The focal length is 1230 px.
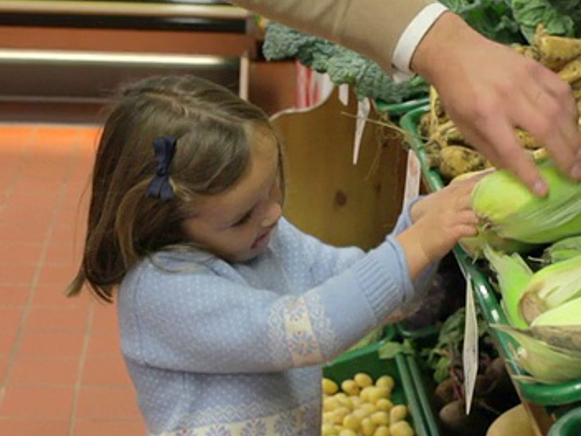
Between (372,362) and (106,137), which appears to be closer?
(106,137)

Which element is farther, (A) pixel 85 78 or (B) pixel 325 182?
(A) pixel 85 78

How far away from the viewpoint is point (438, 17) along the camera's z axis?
1.55 meters

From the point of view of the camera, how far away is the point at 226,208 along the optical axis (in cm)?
196

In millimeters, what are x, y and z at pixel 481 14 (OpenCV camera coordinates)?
(366, -392, 2371)

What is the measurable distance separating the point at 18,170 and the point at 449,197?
13.6 feet

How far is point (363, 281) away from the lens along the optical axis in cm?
185

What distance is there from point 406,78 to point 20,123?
16.0ft

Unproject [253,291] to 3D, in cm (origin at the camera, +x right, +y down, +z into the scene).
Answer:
(-6, 11, 193)

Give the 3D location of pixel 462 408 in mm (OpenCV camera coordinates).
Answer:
(372, 411, 2662)

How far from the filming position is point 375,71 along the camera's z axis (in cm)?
239

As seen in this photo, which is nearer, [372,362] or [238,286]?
[238,286]

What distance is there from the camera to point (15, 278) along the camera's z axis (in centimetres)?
461

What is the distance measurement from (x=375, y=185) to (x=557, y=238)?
1.74m

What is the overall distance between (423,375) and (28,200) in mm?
2756

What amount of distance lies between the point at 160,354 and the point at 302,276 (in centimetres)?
33

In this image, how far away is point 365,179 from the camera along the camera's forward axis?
10.8ft

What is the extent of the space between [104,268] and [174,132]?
0.88 ft

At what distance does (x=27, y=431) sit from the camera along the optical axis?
3676 mm

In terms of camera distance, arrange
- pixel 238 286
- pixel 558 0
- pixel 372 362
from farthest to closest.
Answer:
1. pixel 372 362
2. pixel 558 0
3. pixel 238 286

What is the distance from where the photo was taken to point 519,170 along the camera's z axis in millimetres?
1473

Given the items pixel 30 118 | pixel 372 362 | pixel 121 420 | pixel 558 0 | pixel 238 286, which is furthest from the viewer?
pixel 30 118

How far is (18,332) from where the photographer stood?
4.22m
